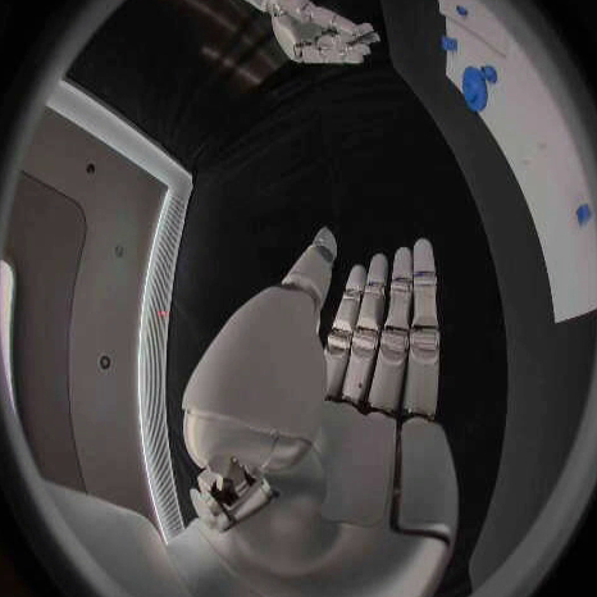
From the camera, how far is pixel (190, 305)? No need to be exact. 94 cm
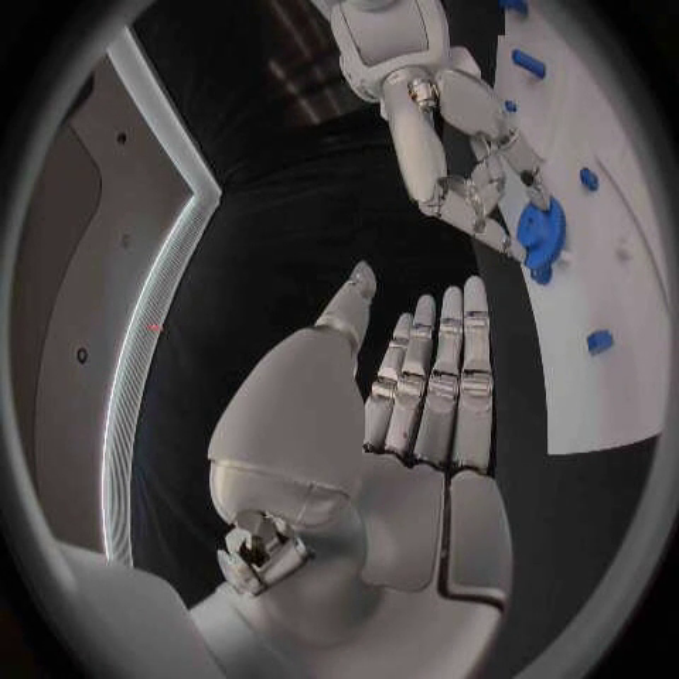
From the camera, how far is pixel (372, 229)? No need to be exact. 78 cm
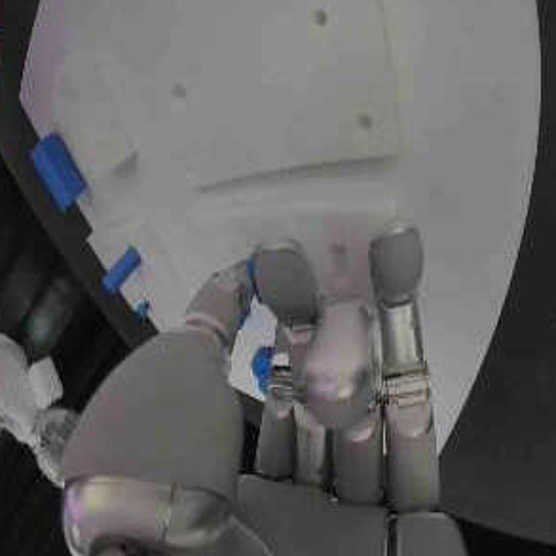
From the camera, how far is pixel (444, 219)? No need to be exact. 9 cm
